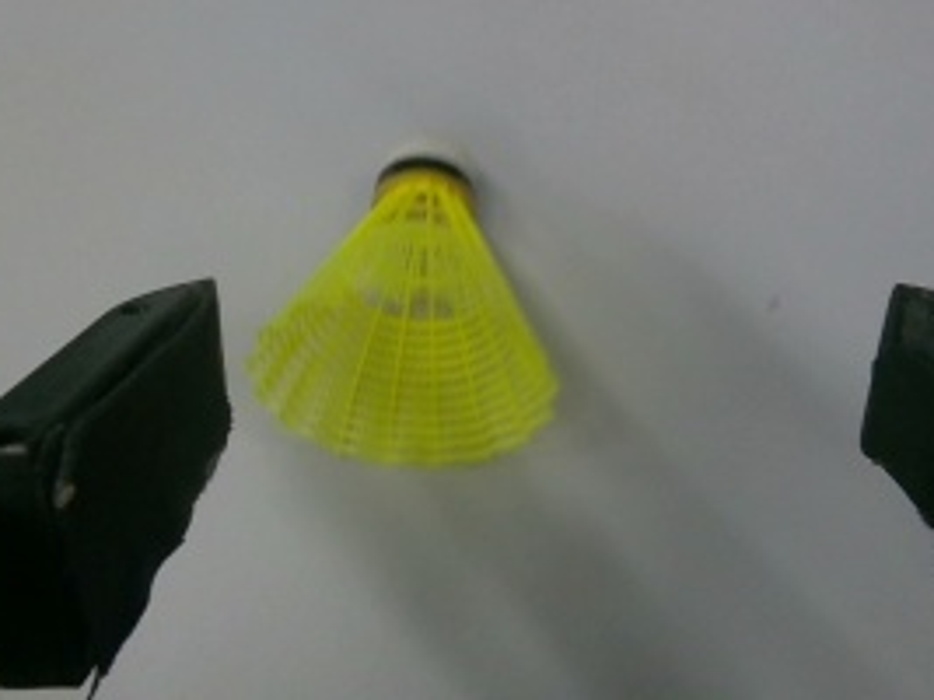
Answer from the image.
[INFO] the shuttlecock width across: 2.6 inches.
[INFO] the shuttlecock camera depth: 7.5 inches.
